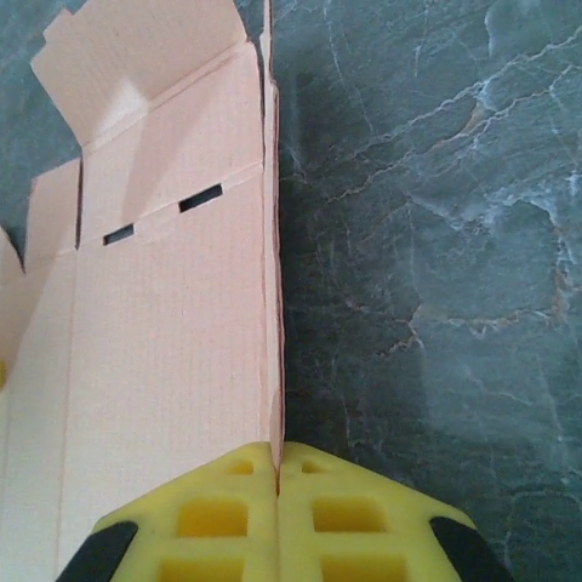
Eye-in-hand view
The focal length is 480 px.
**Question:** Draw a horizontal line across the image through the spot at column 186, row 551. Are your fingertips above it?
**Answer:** yes

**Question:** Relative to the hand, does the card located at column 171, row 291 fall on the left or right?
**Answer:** left

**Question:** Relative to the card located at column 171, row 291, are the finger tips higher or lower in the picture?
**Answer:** lower

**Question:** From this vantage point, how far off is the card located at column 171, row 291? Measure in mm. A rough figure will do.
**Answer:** 159

